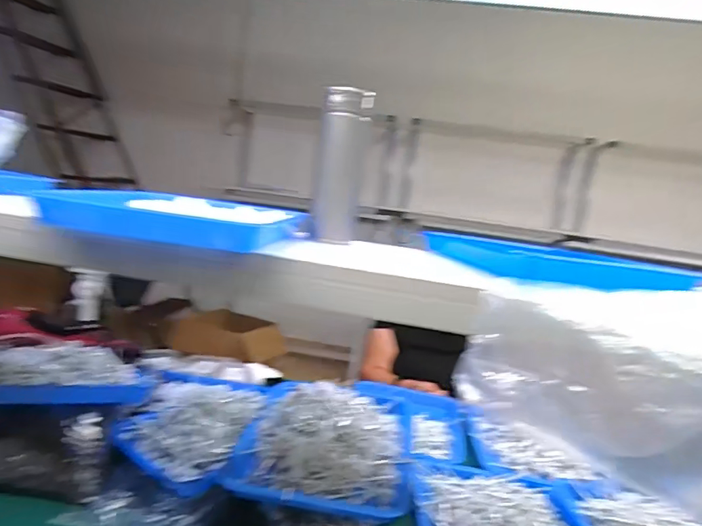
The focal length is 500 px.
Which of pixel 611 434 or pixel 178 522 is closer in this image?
pixel 611 434

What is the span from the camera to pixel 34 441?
0.71 m

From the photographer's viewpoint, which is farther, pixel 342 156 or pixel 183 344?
pixel 183 344

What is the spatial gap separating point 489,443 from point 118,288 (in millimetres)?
982

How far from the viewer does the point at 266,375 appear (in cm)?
120.0

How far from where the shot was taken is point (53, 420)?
0.72m

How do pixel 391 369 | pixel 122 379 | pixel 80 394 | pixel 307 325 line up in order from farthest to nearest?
pixel 307 325 > pixel 391 369 > pixel 122 379 > pixel 80 394

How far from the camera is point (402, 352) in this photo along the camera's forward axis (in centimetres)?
151.4

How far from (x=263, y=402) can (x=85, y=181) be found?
7.160 ft

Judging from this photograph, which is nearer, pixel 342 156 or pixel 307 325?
pixel 342 156

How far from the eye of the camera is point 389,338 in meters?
1.52

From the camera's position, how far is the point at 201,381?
39.05 inches

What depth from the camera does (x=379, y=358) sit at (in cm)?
152.7

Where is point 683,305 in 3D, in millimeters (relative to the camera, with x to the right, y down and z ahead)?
(325, 41, 487)

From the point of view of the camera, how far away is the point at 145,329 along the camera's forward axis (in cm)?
266.3

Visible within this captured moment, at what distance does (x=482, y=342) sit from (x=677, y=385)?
160mm

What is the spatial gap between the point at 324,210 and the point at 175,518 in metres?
0.48

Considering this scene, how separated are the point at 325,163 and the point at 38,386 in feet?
1.80

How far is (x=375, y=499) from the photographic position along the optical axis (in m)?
0.66

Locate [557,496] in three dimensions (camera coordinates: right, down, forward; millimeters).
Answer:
(335, 379, 807)

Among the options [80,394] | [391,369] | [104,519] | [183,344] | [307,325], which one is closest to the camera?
[104,519]

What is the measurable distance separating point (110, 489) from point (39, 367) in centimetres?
22.9

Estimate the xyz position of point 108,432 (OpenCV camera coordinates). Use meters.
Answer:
(-0.384, 0.268, 0.786)
